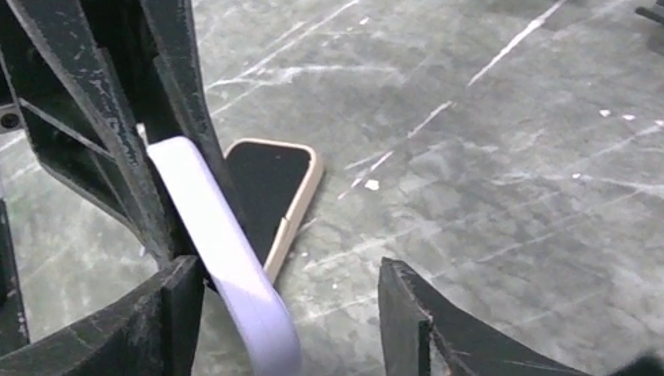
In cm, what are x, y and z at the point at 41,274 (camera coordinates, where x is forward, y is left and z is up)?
(43.7, 22.1, -6.6)

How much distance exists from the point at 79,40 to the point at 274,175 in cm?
20.3

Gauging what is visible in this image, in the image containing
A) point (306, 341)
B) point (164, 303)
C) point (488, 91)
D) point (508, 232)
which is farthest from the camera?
point (488, 91)

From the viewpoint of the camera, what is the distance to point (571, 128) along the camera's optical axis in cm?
28.9

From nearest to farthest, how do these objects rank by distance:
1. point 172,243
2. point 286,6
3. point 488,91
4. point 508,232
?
point 172,243
point 508,232
point 488,91
point 286,6

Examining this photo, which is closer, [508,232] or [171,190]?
[171,190]

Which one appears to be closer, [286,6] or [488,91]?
[488,91]

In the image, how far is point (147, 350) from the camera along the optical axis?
95 millimetres

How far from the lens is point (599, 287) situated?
249mm

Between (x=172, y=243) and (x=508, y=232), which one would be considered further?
(x=508, y=232)

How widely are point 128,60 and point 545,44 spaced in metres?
0.23

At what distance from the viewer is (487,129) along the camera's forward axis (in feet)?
1.02

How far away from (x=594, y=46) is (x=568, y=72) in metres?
0.02

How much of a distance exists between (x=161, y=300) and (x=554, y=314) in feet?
0.64

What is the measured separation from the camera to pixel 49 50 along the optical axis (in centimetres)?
15.1

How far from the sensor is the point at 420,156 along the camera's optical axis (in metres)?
0.32

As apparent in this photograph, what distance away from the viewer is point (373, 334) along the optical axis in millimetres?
287

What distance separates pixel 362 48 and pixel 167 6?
0.23 meters

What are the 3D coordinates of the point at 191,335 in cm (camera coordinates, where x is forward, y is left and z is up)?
(12.5, 3.0, -3.2)

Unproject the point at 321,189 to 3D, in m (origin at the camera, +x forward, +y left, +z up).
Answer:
(0.346, 0.006, -0.001)

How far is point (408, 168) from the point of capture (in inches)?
12.75

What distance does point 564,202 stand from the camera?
27.4cm

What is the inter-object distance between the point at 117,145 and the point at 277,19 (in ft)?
1.02
